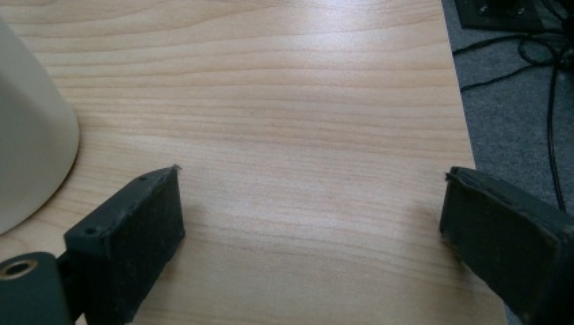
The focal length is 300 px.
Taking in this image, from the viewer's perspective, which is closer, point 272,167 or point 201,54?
point 272,167

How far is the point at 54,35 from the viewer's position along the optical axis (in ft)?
0.48

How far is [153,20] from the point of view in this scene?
0.15 meters

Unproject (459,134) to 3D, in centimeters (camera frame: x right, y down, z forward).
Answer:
(6.9, -1.1, 11.7)

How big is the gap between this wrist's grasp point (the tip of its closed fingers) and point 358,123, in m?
0.03

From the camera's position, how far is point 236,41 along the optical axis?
143 mm

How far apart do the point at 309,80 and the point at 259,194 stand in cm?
5.8

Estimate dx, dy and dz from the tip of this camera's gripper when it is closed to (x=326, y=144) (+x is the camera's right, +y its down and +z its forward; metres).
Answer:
(0.007, -0.014, 0.003)

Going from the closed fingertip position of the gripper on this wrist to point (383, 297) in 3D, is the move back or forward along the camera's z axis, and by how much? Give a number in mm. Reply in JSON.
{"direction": "back", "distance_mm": 22}

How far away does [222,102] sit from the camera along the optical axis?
12.6cm

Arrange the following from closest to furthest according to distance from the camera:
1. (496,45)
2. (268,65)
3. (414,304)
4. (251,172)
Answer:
1. (414,304)
2. (251,172)
3. (268,65)
4. (496,45)

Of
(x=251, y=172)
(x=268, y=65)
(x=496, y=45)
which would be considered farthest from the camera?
(x=496, y=45)

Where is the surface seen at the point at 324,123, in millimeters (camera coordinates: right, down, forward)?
(15, -16, 120)

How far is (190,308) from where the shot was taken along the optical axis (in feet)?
0.29

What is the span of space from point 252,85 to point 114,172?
66mm

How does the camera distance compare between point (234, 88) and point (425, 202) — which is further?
point (234, 88)

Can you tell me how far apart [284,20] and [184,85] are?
6.2 cm

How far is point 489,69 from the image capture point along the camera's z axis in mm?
1091

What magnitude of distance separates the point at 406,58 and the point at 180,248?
125mm

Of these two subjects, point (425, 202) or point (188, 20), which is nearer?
point (425, 202)

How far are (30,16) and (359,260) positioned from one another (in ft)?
0.66

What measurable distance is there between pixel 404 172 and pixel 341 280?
0.151 feet

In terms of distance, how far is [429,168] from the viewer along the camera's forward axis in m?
0.11

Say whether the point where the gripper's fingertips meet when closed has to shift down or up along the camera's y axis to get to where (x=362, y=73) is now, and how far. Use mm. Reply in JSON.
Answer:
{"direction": "up", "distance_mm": 46}

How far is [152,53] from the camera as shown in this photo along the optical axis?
0.461ft

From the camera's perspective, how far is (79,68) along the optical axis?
137mm

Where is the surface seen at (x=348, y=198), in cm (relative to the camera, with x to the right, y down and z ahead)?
(2.2, 1.3, 10.5)
